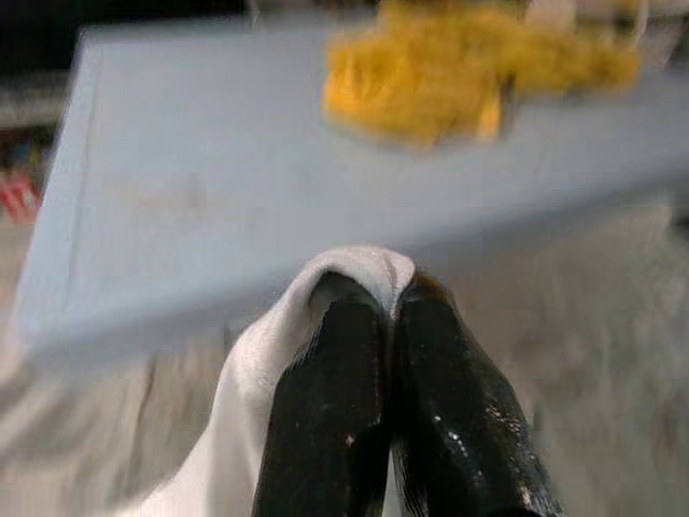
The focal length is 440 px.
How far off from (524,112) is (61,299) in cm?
42.6

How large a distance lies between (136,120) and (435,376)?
505 millimetres

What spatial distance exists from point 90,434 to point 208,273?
95.6 centimetres

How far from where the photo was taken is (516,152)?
0.379 metres

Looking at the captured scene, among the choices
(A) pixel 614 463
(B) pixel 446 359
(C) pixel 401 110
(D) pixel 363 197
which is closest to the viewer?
(B) pixel 446 359

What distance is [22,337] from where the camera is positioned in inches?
9.70

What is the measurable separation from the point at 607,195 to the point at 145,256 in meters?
0.367

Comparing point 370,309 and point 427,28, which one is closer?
point 370,309

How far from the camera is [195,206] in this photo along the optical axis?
1.109 feet

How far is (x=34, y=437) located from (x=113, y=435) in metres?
0.181

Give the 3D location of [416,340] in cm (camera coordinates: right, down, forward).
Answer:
(1.1, 1.3, 7.0)

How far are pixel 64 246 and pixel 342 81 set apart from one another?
295 millimetres

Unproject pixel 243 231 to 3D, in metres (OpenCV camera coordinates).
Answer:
(-0.075, -0.022, 0.312)

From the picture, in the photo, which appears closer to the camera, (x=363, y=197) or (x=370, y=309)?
(x=370, y=309)

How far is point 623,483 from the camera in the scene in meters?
0.886

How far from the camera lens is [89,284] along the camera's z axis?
0.276m

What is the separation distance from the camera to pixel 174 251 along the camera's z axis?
0.298 meters

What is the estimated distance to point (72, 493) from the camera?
902 mm

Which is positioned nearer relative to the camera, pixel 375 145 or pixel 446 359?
pixel 446 359

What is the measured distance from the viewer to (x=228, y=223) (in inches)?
12.58

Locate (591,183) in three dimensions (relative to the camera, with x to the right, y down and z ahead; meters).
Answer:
(0.195, -0.063, 0.349)

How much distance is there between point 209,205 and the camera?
1.111 feet

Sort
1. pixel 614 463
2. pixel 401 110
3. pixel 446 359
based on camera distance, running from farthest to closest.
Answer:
1. pixel 614 463
2. pixel 401 110
3. pixel 446 359
